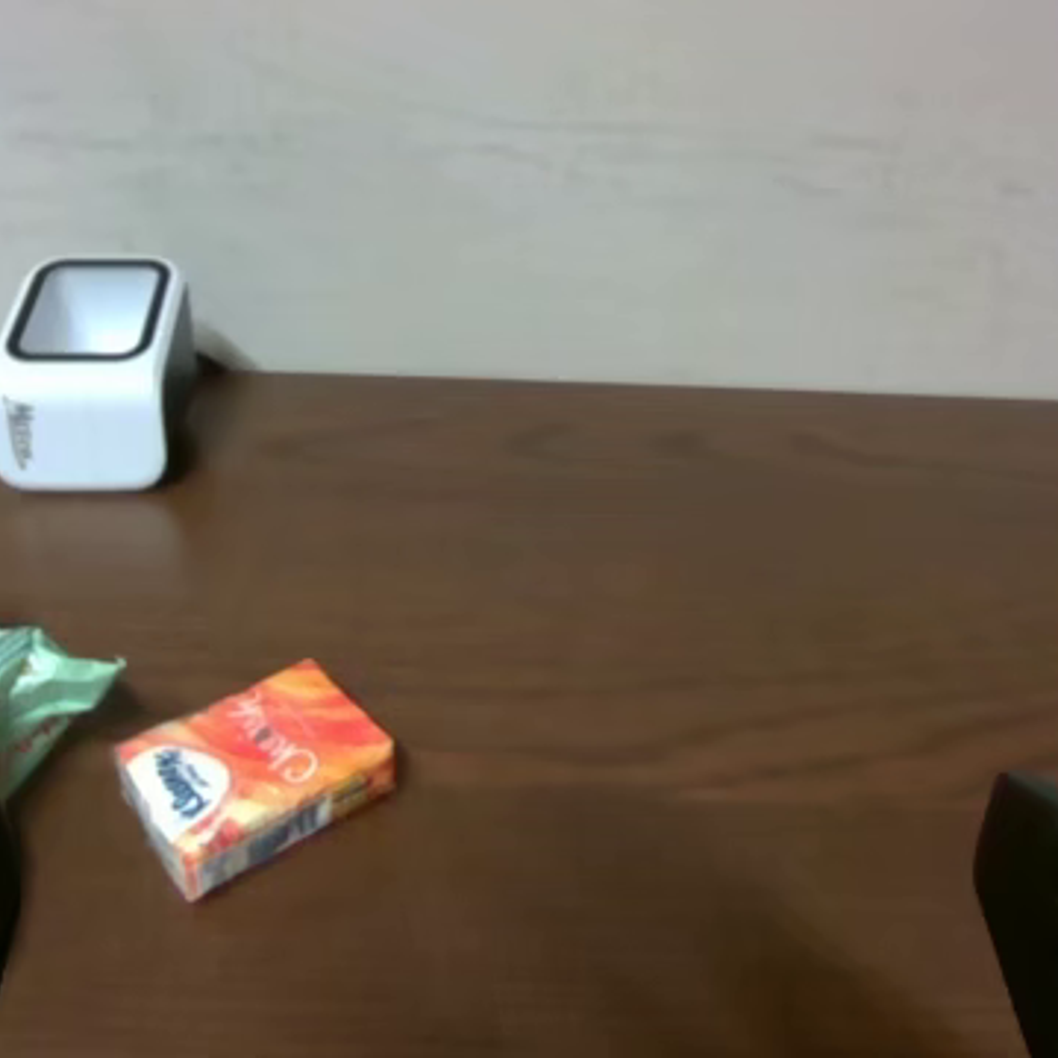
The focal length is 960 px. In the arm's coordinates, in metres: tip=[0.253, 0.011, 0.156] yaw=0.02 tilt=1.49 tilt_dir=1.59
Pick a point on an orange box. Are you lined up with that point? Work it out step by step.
Orange box: pixel (245, 774)
Spot straight below the gripper: below the picture
Error right in the picture ≈ -0.072 m
Error up in the picture ≈ 0.146 m
Picture right, in the arm's axes = (cos(yaw), sin(yaw)) = (cos(0.02), sin(0.02)) = (1.000, 0.020)
Picture up, in the arm's axes = (-sin(yaw), cos(yaw)) = (-0.020, 1.000)
Move = error right × picture right + error up × picture up = -0.072 × (1.000, 0.020) + 0.146 × (-0.020, 1.000) = (-0.075, 0.145) m
Target = tip + move = (0.253, 0.011) + (-0.075, 0.145) = (0.178, 0.156) m
Length of the move = √((-0.075)² + 0.145²) = 0.163 m
Lined up (within 0.02 m)? 0.163 ≥ 0.02, so no
